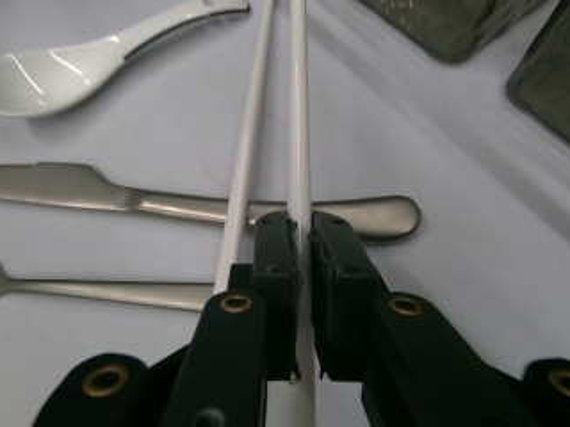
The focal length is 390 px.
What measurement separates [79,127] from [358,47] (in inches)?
5.39

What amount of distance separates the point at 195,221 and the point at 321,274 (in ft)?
0.27

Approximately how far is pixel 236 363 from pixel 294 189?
0.08 metres

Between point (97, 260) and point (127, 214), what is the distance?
0.02 metres

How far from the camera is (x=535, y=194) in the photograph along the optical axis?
0.15 m

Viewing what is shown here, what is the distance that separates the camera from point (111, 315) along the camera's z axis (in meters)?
0.14

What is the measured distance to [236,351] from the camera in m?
0.06

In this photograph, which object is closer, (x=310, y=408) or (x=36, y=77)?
(x=310, y=408)

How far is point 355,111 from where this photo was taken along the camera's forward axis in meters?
0.17

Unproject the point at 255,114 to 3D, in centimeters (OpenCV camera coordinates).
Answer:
(-1.3, -4.4, 17.1)

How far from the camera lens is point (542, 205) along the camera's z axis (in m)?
0.15

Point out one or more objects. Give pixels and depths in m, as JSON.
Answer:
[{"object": "steel knife", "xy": [61, 187], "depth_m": 0.162}, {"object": "white chopstick", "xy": [298, 107], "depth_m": 0.150}]

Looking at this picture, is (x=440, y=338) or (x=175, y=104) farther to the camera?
(x=175, y=104)

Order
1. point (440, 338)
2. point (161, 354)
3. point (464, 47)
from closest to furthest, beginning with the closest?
point (440, 338), point (161, 354), point (464, 47)

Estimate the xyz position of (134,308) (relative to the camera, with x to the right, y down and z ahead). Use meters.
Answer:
(-0.057, 0.036, 0.142)

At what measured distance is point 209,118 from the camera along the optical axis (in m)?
0.17

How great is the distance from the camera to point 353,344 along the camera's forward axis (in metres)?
0.07

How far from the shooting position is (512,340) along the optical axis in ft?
0.42
